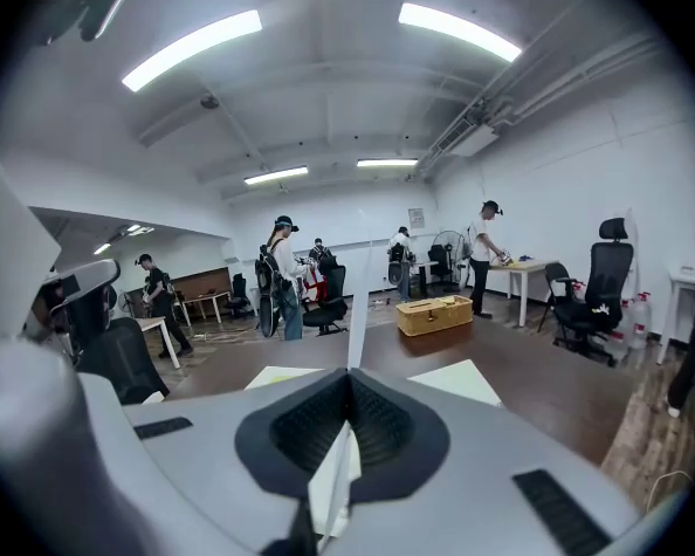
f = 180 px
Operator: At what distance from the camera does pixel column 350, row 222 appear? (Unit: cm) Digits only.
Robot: 454.7
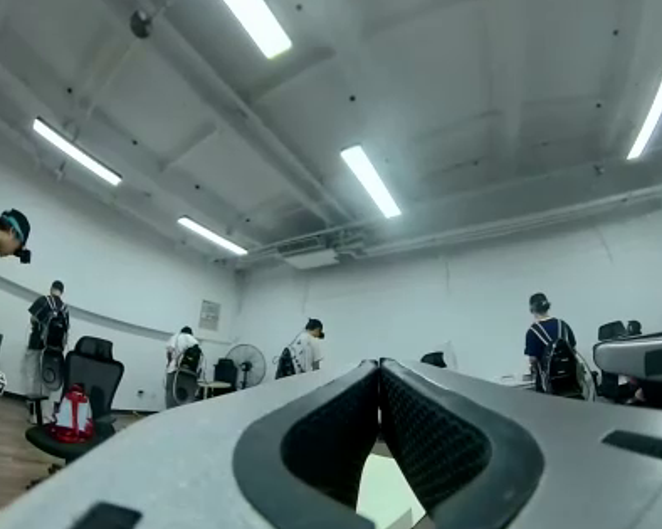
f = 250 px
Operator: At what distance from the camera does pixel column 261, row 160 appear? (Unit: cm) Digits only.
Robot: 285.3
